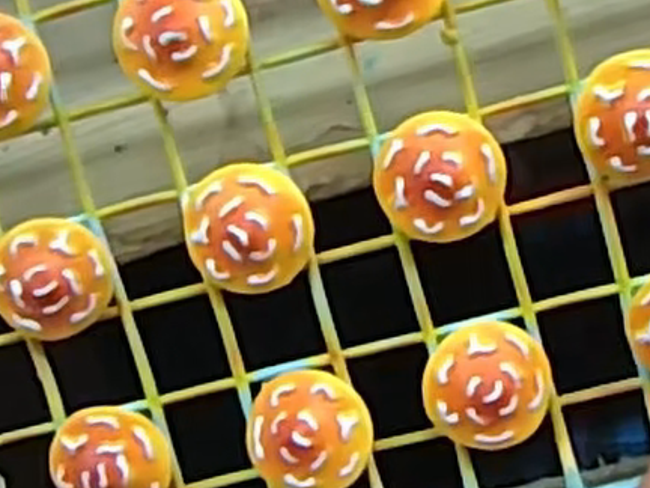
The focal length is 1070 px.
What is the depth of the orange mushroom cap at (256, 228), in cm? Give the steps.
Endpoints: (183, 226), (314, 226)
Actual size: about 2.1 cm
Apparent size = 314 - 183 = 131 px
Distance = focal length * actual size / apparent size = 1070 * 2.1 / 131 = 17.2 cm
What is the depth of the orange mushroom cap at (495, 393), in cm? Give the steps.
Endpoints: (487, 319), (487, 452)
Actual size: about 2.1 cm
Apparent size = 452 - 319 = 133 px
Distance = focal length * actual size / apparent size = 1070 * 2.1 / 133 = 16.9 cm
